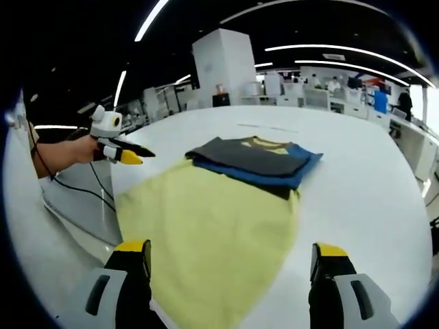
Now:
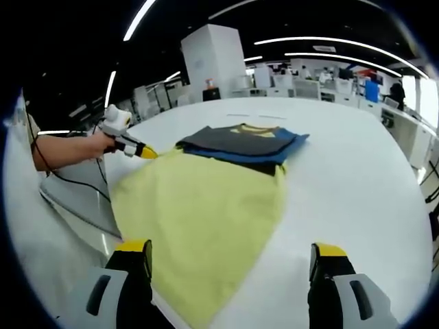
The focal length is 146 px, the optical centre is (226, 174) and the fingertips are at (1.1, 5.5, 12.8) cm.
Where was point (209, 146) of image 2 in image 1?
[220, 160]
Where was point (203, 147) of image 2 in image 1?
[214, 160]
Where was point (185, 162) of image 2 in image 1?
[194, 176]
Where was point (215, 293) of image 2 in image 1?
[224, 320]
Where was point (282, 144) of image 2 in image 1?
[297, 165]
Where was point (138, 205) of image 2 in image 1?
[145, 222]
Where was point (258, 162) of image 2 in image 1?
[272, 183]
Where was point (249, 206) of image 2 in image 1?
[261, 233]
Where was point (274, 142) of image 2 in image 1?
[288, 161]
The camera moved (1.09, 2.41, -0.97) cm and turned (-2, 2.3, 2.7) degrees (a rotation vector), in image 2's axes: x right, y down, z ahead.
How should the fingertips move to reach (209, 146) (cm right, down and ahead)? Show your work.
Same point in image 1: (220, 160)
Lens distortion: small
Corrected for the turn = (220, 160) rotated by (2, -2.3, -2.7) degrees = (213, 155)
Shift in y = 155 - 146 = 9 px, too small to triangulate
Depth ≈ 33.0 cm
Right of the camera ≈ -4.0 cm
Down from the camera ≈ -6.6 cm
Offset = (right, down, depth) - fingertips = (-4.0, -6.6, 33.0) - (1.1, 5.5, 12.8) = (-5.1, -12.1, 20.2) cm
Is that point where the fingertips would close? no
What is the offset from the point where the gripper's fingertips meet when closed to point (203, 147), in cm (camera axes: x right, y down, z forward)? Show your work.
Same point in image 1: (214, 160)
Lens distortion: small
Corrected for the turn = (214, 160) rotated by (2, -2.3, -2.7) degrees = (207, 155)
Shift in y = 155 - 147 = 8 px, too small to triangulate
Depth ≈ 33.6 cm
Right of the camera ≈ -5.5 cm
Down from the camera ≈ -6.6 cm
Offset = (right, down, depth) - fingertips = (-5.5, -6.6, 33.6) - (1.1, 5.5, 12.8) = (-6.6, -12.1, 20.8) cm
Is that point where the fingertips would close? no
